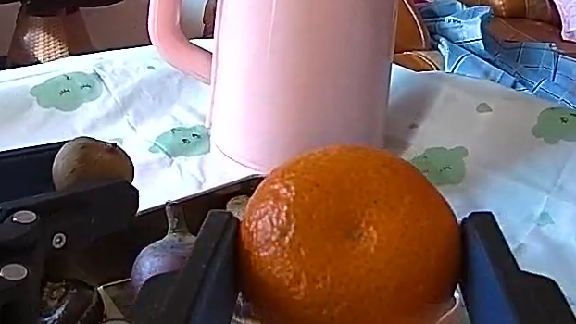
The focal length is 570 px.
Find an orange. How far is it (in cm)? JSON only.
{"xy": [347, 241], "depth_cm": 10.3}
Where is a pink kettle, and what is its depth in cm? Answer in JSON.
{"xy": [295, 69], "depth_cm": 37.9}
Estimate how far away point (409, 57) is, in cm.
129.6
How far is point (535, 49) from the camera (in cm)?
159.3
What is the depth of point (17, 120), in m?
0.405
